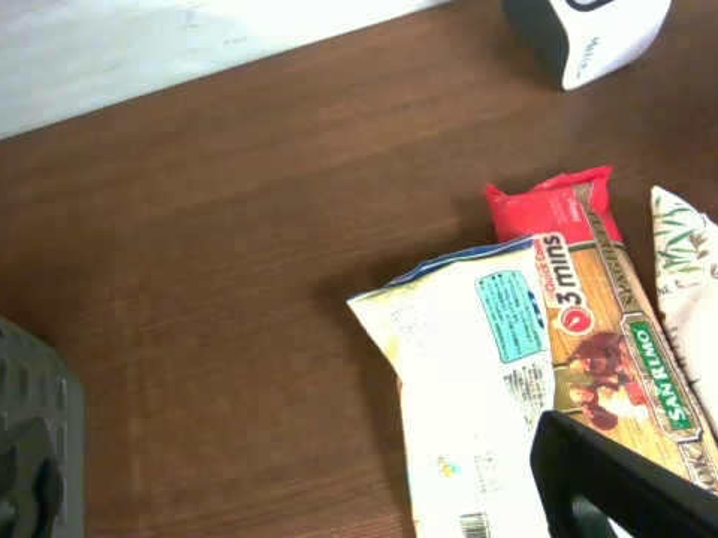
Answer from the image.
How far must I translate sideways so my jaws align with the small packet at (452, 320)?
Around 10.5 cm right.
How far ahead of your fingertips is the small packet at (452, 320), counting only the way the gripper faces?
That'd be 20.8 cm.
